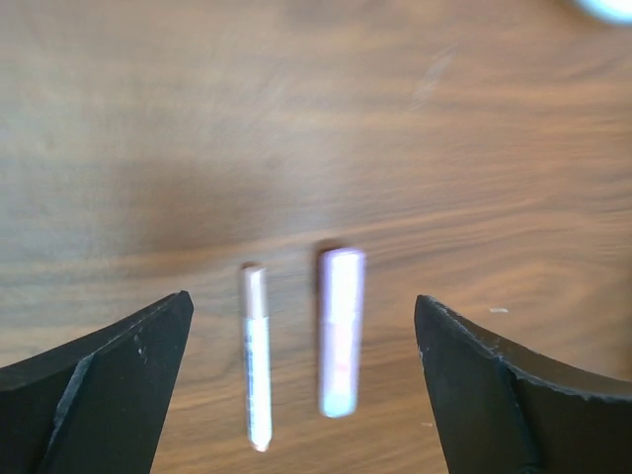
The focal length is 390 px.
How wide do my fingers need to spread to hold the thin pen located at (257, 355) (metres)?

0.016 metres

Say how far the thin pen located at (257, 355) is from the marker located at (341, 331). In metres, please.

0.055 metres

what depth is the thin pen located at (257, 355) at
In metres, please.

0.241 metres

